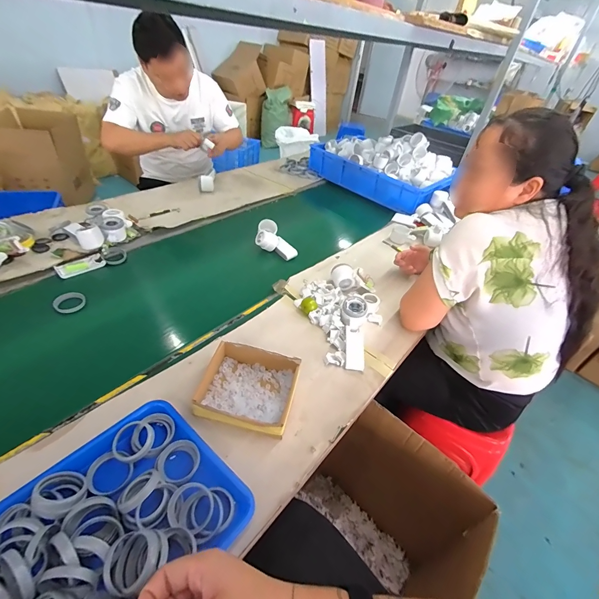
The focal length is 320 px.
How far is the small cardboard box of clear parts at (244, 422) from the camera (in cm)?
56.1
